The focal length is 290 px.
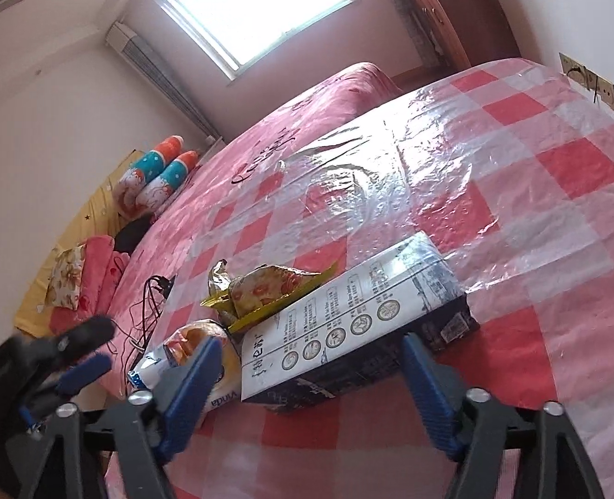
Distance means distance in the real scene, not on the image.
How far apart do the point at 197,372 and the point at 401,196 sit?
0.201m

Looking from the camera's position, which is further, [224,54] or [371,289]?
[224,54]

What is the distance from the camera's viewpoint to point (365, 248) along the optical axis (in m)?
0.216

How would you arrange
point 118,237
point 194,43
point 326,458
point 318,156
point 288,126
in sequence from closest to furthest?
1. point 326,458
2. point 318,156
3. point 288,126
4. point 118,237
5. point 194,43

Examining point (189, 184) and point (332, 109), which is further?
point (189, 184)

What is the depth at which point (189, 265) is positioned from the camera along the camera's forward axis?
1.481 ft

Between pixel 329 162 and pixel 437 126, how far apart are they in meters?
0.148

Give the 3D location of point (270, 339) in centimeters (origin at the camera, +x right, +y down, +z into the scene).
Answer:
(-2.2, 5.3, 16.4)

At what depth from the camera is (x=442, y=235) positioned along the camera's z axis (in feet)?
0.574

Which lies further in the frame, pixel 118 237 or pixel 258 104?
pixel 258 104

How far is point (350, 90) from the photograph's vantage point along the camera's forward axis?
38.61 inches

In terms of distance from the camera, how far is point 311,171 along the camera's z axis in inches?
14.86

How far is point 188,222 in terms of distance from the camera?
3.624 feet

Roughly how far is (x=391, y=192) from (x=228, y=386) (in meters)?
0.207

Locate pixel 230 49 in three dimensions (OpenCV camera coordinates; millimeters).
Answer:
(-771, -2017, 2281)

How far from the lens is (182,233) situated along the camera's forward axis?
1.067 meters

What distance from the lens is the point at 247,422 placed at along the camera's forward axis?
0.567ft

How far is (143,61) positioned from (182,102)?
72.0 cm

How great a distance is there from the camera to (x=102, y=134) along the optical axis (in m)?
2.040

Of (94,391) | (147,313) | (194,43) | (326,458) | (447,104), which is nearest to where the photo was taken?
(326,458)

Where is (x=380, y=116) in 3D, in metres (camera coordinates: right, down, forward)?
(0.102, -0.189, 0.362)

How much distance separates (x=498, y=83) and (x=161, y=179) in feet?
7.124

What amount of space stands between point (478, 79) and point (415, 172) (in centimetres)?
20.0
